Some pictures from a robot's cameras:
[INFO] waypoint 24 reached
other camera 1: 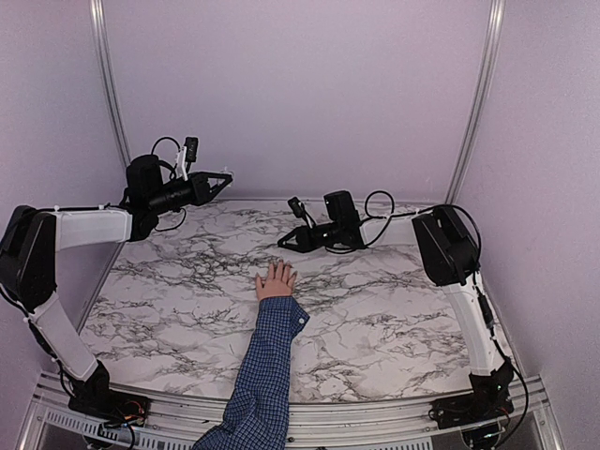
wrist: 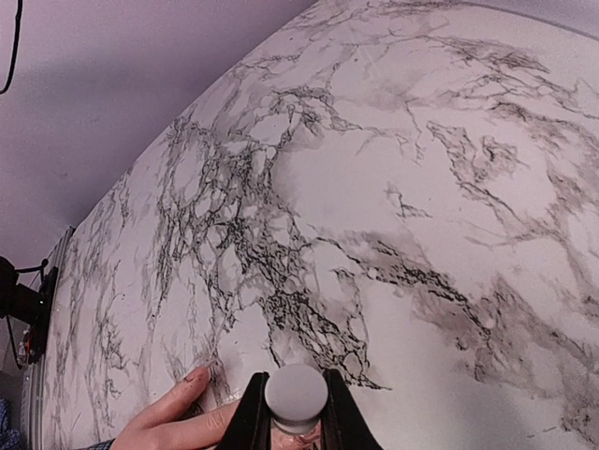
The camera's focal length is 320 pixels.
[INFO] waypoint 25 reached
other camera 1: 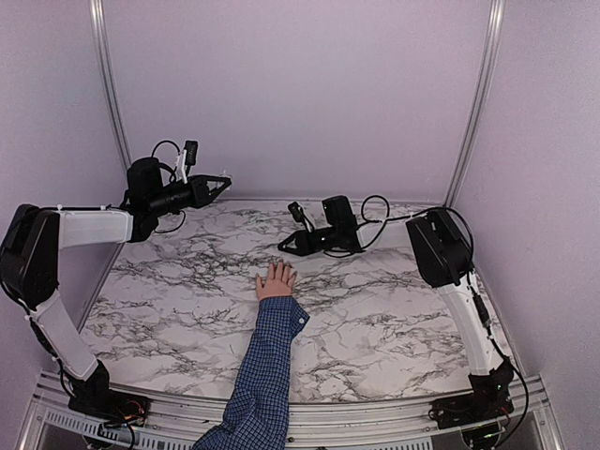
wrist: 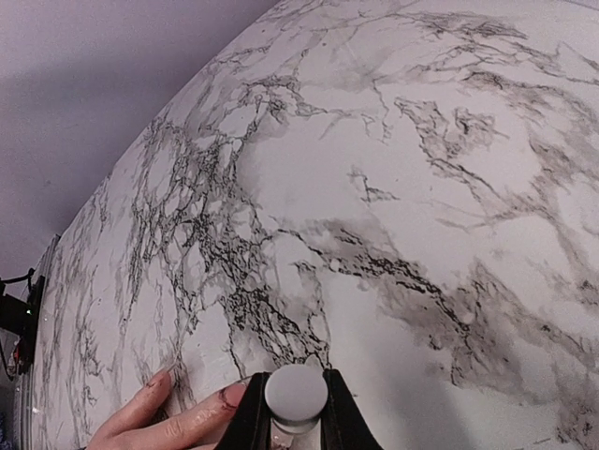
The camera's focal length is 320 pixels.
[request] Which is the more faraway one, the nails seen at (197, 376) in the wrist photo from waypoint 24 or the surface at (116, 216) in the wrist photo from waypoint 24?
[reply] surface at (116, 216) in the wrist photo from waypoint 24
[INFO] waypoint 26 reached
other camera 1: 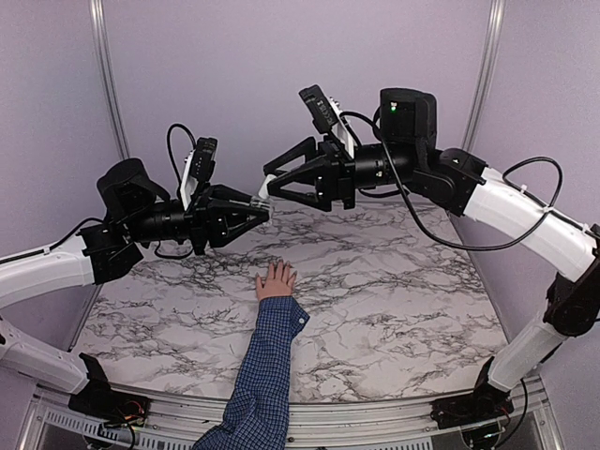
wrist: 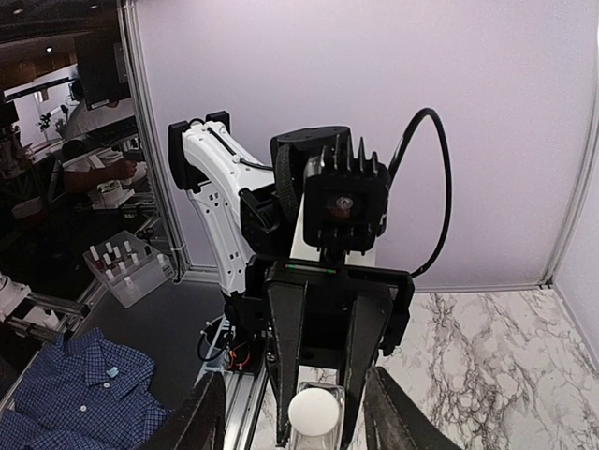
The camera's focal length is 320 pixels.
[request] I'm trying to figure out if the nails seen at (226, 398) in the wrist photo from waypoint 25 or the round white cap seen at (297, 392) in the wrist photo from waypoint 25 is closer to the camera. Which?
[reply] round white cap
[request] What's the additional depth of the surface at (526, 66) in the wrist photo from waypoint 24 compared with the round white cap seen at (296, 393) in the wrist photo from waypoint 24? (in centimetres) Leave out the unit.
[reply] 9.3
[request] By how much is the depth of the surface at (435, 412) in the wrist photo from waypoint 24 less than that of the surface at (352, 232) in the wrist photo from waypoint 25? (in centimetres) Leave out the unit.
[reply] 4.3
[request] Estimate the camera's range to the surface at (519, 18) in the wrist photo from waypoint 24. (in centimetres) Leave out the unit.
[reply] 19.3
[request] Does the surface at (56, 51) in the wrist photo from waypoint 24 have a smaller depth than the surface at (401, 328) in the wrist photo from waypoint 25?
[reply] no
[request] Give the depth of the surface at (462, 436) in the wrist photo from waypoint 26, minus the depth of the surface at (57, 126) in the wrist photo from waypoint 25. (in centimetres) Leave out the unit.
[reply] -6.9
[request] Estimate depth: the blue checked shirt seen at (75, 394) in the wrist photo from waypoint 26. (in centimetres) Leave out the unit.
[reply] 48.8
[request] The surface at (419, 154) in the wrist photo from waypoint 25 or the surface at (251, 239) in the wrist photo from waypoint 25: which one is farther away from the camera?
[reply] surface at (251, 239) in the wrist photo from waypoint 25
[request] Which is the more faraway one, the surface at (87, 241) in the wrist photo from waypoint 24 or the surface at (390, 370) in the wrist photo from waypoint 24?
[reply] surface at (87, 241) in the wrist photo from waypoint 24
